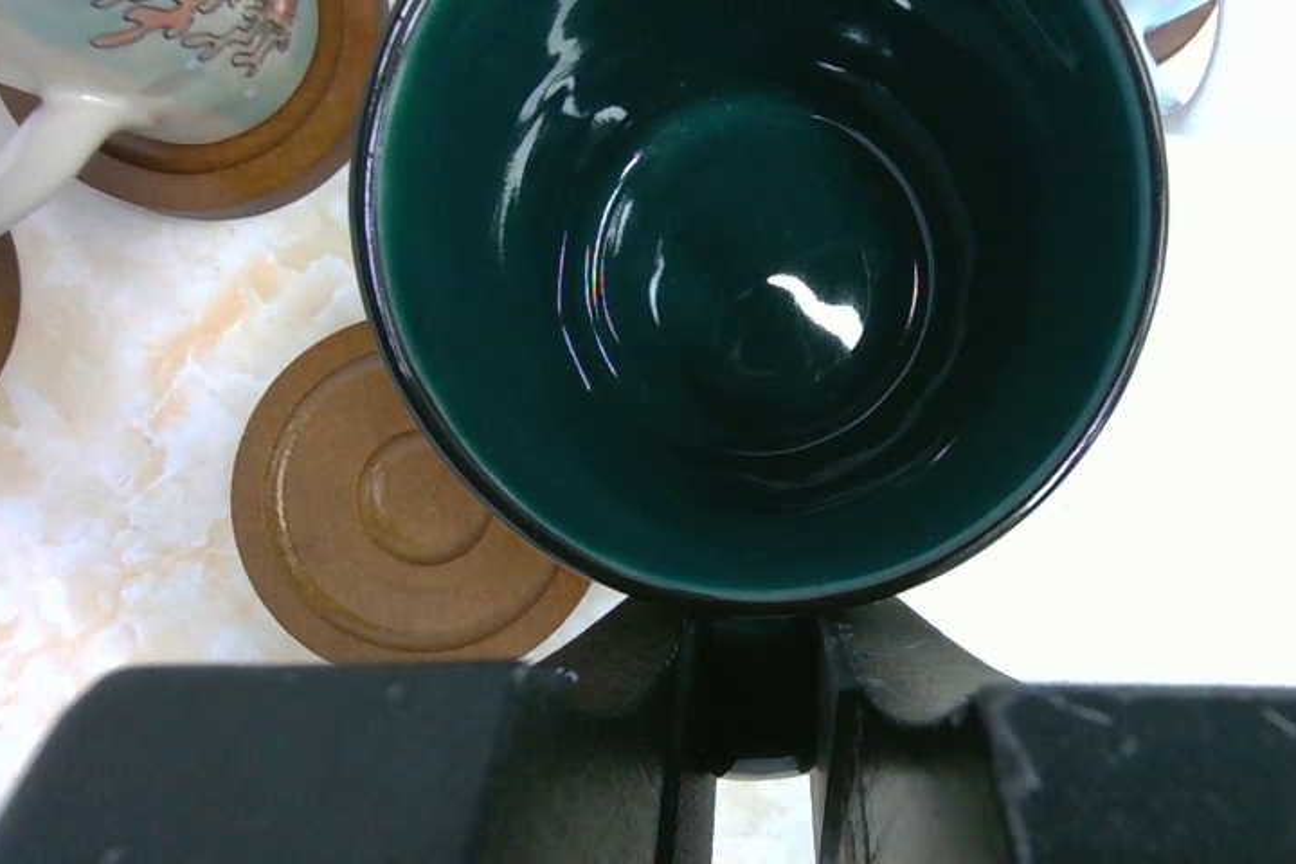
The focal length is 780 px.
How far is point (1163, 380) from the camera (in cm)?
24.9
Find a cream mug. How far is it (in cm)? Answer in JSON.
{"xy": [177, 71], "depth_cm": 18.4}
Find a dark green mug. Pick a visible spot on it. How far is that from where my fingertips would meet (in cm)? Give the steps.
Where the fingertips would meet: pixel (765, 533), depth ≈ 14.9 cm
Dark green mug: pixel (760, 229), depth ≈ 13.9 cm
Ahead = object depth − fingertip depth = 13.9 − 14.9 = -1.0 cm
Right of the fingertips ≈ -0.1 cm
Down from the fingertips ≈ -5.5 cm
Distance = √(ahead² + right² + down²) = √((-1.0)² + (-0.1)² + (-5.5)²) = 5.6 cm
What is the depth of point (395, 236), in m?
0.087
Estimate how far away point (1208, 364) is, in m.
0.250
